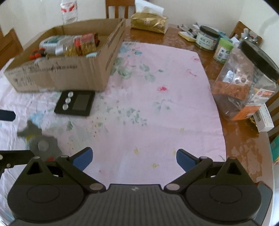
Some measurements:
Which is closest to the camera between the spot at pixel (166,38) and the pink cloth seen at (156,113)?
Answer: the pink cloth seen at (156,113)
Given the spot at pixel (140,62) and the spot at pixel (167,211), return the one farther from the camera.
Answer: the spot at pixel (140,62)
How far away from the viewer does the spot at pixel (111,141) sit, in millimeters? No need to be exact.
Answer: 181mm
